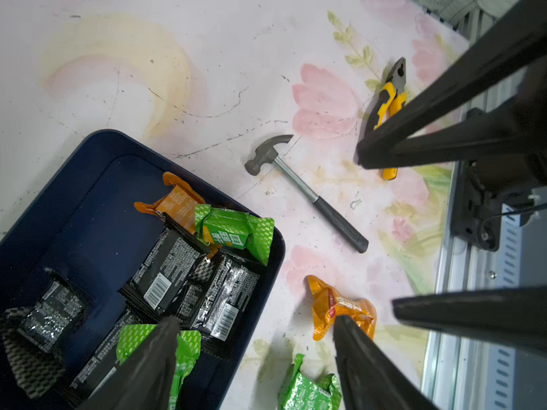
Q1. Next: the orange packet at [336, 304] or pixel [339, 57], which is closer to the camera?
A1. The orange packet at [336, 304].

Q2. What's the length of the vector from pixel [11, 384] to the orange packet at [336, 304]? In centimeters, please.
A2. Approx. 26.3 centimeters.

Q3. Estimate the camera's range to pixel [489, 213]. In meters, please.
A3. Approx. 0.340 meters.

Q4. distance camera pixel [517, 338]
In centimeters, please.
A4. Approx. 6.1 centimeters.

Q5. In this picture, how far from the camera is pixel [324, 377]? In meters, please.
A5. Approx. 0.251 meters.

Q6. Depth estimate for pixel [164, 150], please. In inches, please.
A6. Approx. 9.4 inches.

